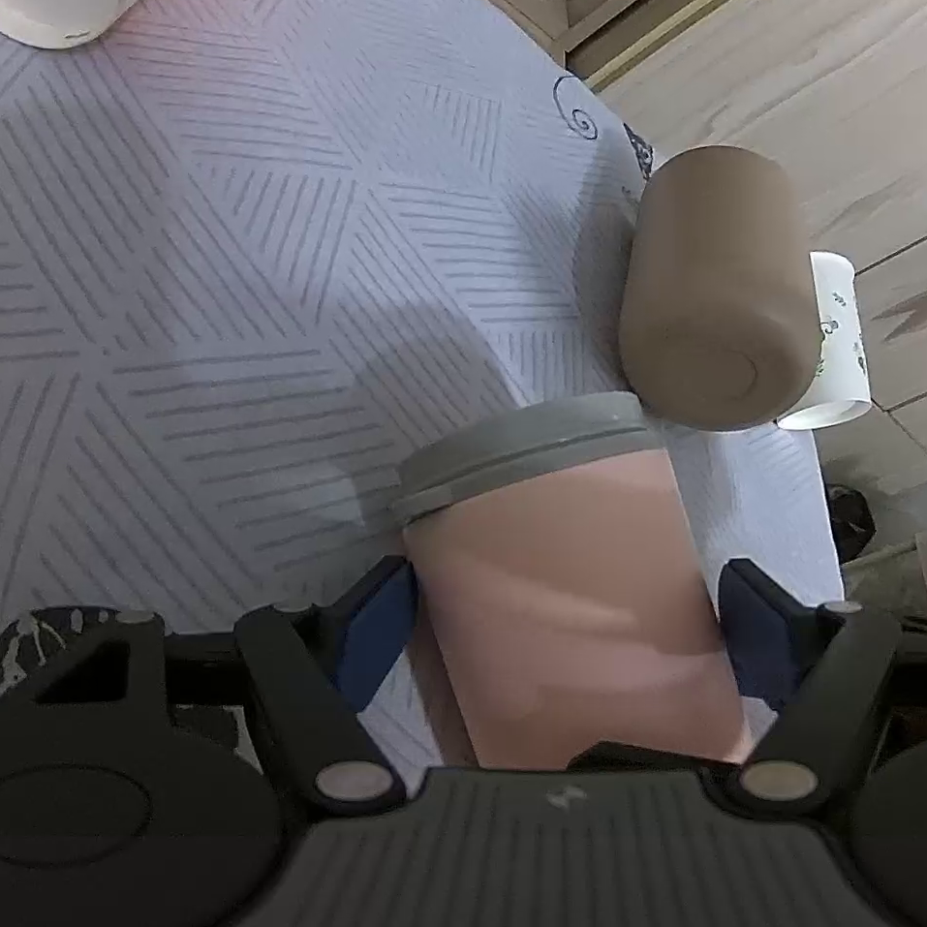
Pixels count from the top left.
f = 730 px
Between the brown cup at (713, 300) and the grey lid at (527, 449), the greater distance from the camera belongs to the brown cup.
The true width of the brown cup at (713, 300) is 6.8 cm.
The camera sees the grey patterned tablecloth at (69, 242) at a depth of 12.3 cm.
The grey lid at (527, 449) and the brown cup at (713, 300) are 11.6 cm apart.
